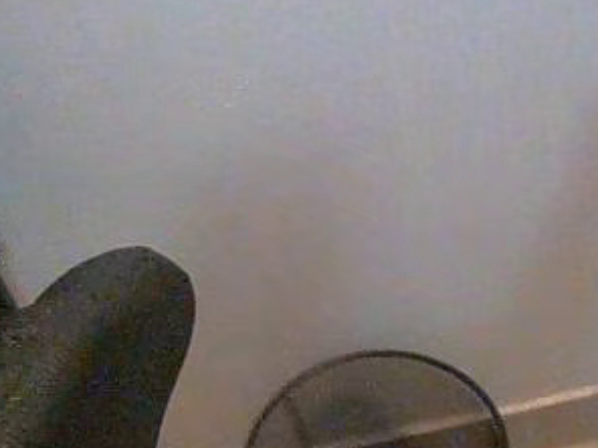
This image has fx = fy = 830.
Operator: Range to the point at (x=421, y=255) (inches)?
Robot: about 32.3 in
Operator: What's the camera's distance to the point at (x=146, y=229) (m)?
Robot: about 0.781 m
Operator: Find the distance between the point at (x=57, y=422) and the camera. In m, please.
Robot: about 0.069 m
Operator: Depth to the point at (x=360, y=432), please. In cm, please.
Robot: about 92.7 cm
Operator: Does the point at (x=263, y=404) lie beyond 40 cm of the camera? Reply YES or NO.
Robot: YES
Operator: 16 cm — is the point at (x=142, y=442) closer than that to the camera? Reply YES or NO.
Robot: YES
